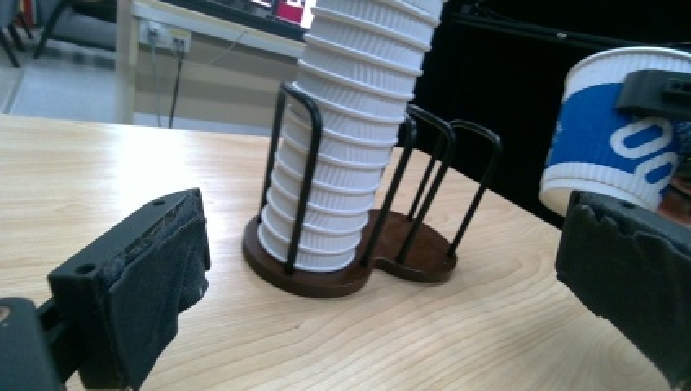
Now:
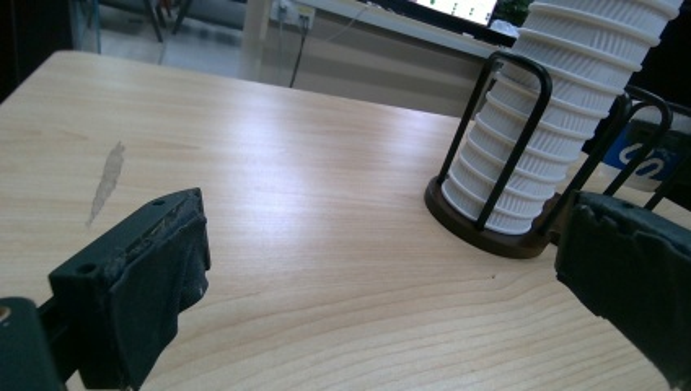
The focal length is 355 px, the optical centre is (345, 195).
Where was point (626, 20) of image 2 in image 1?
[378, 53]
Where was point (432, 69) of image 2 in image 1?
hidden
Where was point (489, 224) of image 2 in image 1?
[299, 264]
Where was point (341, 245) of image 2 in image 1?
hidden
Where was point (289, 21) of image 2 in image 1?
[162, 45]
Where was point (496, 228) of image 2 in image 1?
[307, 268]
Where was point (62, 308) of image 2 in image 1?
on the gripper
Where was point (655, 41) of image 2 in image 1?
[416, 72]
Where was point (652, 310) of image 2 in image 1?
on the gripper
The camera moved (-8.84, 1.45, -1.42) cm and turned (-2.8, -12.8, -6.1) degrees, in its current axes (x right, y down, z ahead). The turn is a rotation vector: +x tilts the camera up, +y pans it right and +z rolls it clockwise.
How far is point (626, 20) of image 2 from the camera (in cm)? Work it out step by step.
Match in image 1: (378, 53)
Lens distortion: small
Corrected for the turn = (378, 53) rotated by (2.8, 12.8, 6.1) degrees = (480, 33)
Shift in x = 480 - 626 = -146 px
Pixels from centre = 480 - 345 = 135 px
Depth = (focal length × move right - pixels from centre × move ahead) / shift = (355 × (-8.84) - 135 × (-1.42)) / (-146) = (-3138.2 - (-191.7)) / (-146) = -2946.5 / (-146) = 20.2 cm
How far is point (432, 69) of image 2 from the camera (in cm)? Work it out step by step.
Match in image 1: hidden, so can't triangulate
Depth by eye ≈ 174.6 cm
